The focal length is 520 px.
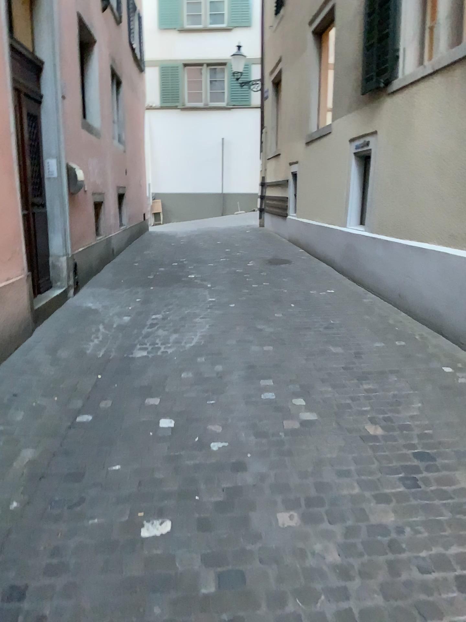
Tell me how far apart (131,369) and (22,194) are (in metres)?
1.72

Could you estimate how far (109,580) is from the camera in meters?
1.87

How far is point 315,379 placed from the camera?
3.64 metres

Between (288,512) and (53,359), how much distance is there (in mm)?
2418

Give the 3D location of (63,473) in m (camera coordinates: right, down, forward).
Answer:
(-0.83, 0.83, 2.54)

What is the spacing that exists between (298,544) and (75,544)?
0.89 metres

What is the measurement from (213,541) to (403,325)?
11.3 feet

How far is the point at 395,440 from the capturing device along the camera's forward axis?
2.82 meters

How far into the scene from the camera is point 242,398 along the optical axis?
11.1 feet

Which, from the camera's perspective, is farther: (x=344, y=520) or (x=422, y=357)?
(x=422, y=357)

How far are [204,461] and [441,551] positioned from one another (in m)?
1.16

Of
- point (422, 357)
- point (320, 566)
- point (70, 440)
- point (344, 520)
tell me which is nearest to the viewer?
point (320, 566)

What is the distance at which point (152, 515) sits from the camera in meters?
2.23

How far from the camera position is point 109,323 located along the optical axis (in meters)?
4.95

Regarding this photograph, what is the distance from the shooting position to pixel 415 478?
246 cm

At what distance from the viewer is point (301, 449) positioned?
2738mm

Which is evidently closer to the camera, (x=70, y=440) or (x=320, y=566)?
(x=320, y=566)

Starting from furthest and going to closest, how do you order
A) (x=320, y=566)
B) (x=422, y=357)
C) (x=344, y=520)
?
(x=422, y=357) → (x=344, y=520) → (x=320, y=566)

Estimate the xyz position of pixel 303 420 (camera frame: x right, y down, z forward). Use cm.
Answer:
(42, 69, 306)

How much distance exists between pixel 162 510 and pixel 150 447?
22.2 inches

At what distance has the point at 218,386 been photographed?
11.7 feet

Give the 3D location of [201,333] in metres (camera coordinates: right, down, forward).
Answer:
(-0.28, 0.26, 4.72)
